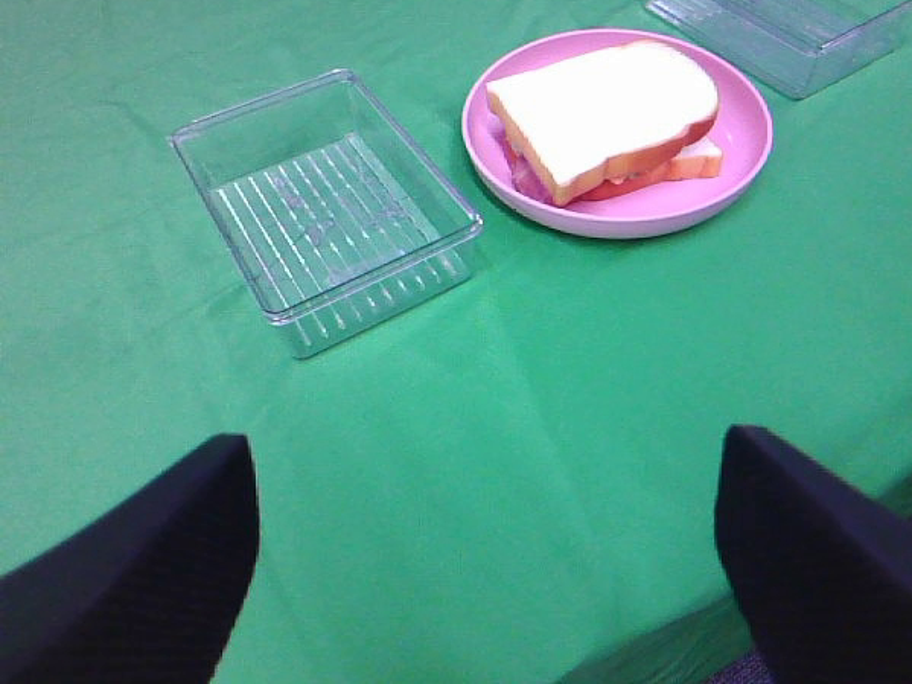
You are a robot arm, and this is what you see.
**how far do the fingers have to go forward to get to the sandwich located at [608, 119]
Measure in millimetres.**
395

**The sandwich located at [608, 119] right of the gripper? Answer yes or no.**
yes

